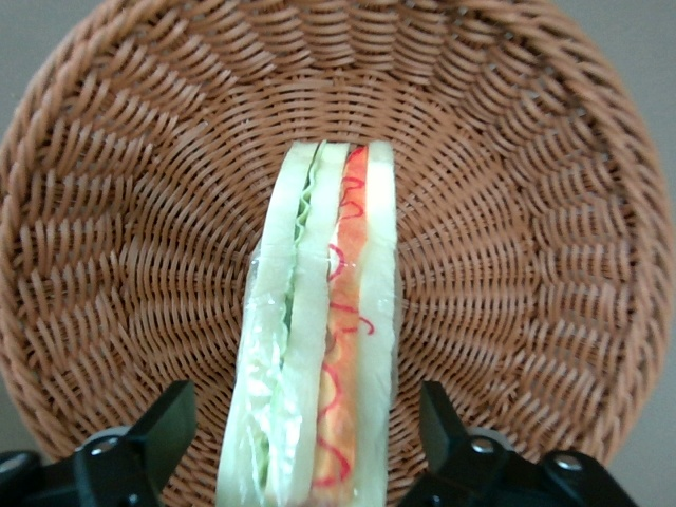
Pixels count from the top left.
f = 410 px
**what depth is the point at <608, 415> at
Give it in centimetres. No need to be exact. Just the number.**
18

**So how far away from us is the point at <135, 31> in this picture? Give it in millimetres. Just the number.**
156

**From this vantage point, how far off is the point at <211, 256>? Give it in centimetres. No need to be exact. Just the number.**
21

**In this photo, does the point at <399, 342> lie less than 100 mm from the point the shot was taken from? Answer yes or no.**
no

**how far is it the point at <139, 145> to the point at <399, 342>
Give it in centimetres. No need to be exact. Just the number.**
16

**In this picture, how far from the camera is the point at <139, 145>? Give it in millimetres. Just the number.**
194

